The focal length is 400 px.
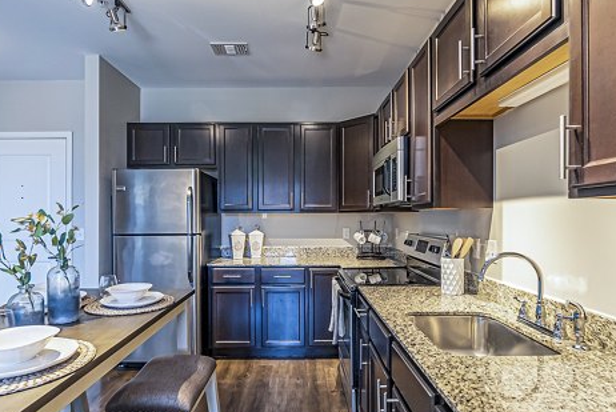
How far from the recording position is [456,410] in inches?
35.3

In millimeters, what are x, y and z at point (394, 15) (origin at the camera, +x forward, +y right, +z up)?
(2805, 574, 1277)

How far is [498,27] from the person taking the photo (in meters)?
1.45

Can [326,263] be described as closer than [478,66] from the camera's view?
No

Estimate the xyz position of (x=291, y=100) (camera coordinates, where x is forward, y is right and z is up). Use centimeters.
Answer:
(437, -19, 112)

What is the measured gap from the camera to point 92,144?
3398 mm

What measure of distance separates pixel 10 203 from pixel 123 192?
1.38m

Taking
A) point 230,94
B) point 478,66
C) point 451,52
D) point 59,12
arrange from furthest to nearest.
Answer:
point 230,94, point 59,12, point 451,52, point 478,66

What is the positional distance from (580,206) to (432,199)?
75 centimetres

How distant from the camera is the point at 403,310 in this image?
6.00ft

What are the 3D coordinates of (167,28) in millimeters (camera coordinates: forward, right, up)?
(2947, -1019, 1273)

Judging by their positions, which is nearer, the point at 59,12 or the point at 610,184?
the point at 610,184

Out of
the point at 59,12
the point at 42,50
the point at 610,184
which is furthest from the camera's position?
the point at 42,50

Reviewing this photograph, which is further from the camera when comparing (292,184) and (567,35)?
(292,184)

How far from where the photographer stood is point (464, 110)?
1858 mm

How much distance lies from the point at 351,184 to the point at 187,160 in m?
1.66

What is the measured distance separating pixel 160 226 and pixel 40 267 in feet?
4.63

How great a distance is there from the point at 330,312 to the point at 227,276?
1013mm

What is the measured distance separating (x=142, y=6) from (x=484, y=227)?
98.7 inches

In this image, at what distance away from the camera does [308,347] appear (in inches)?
146

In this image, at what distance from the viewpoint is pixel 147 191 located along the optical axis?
3473 mm

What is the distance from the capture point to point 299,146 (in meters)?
4.06

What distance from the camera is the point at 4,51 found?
3.36 meters
